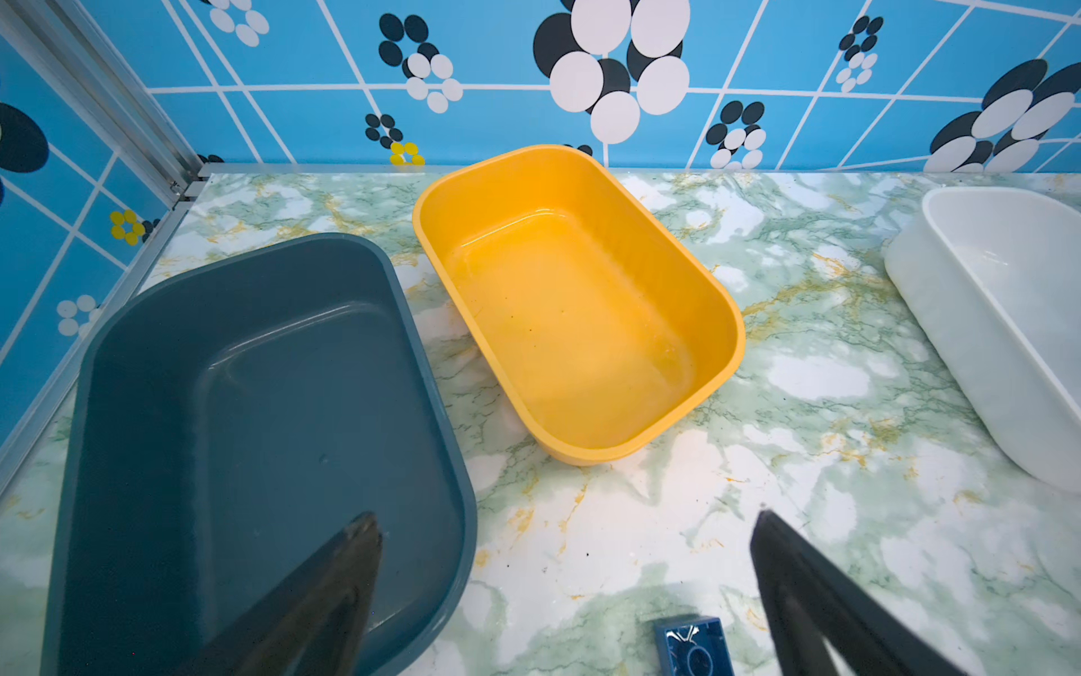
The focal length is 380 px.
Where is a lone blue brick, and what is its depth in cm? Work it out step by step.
Location: (693, 646)
Opposite edges: (657, 645), (726, 645)
Size in pixels = 726 - 657 = 69 px
Physical size ~ 3.5 cm
Distance = focal length * physical size / size in pixels = 380 * 3.5 / 69 = 19.3 cm
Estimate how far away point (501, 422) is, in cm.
27.2
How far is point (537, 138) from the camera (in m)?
0.434
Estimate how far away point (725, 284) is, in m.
0.353
